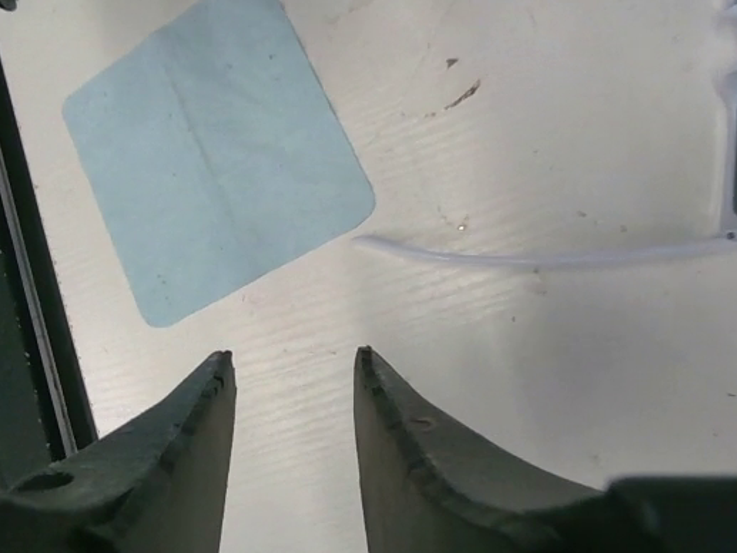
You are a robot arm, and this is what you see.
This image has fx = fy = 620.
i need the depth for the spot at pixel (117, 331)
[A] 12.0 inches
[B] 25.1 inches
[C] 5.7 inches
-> [A]
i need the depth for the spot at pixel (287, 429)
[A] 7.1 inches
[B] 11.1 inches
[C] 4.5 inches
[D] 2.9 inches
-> [B]
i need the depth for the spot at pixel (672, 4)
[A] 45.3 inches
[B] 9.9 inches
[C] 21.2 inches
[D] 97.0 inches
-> [B]
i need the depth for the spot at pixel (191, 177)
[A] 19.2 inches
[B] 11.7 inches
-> [B]
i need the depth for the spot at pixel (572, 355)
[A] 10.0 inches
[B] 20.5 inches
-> [A]
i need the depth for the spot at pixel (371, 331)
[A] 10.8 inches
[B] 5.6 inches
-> [A]
